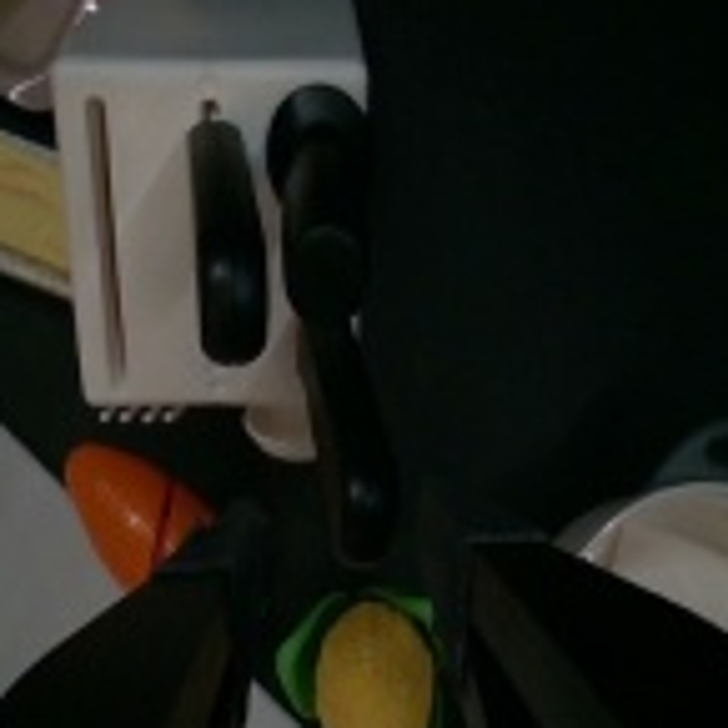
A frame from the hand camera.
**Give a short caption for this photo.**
Gripper near black handles and toy-like food

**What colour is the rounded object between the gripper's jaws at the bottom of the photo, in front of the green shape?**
It is yellow.

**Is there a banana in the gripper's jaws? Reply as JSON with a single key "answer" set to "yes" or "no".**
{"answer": "no"}

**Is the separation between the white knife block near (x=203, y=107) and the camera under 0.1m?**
nope

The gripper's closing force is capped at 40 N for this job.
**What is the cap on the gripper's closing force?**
The closing force is capped at 40 N.

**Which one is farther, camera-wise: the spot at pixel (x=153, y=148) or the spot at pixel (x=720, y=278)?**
the spot at pixel (x=720, y=278)

